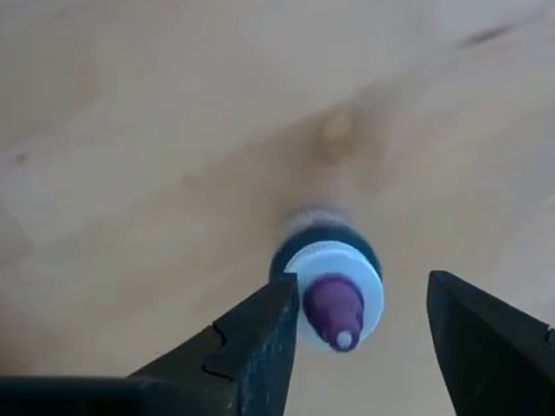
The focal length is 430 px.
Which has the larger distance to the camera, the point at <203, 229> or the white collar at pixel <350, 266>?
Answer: The point at <203, 229>.
